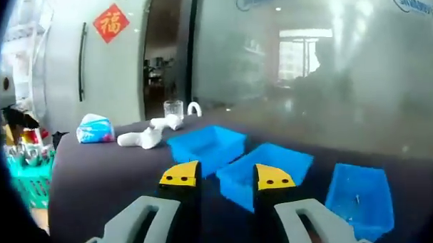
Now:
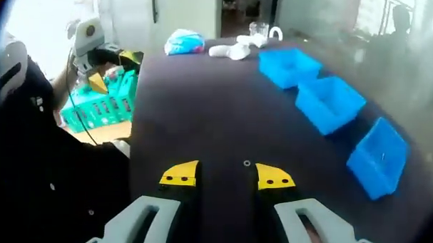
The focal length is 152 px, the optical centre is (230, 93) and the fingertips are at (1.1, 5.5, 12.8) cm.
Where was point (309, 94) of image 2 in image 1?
[234, 181]
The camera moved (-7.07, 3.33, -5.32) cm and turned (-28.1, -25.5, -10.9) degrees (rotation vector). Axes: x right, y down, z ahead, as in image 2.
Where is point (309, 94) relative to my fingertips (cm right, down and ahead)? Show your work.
In image 1: (234, 181)
Lens distortion: too large to triangulate
Depth by eye ≈ 27.2 cm
Right of the camera ≈ 15.7 cm
Down from the camera ≈ 0.2 cm
From the fingertips = (right, down, depth) − fingertips = (15.7, 0.2, 27.2) − (1.1, 5.5, 12.8) = (14.6, -5.3, 14.4) cm
Between the fingers? no
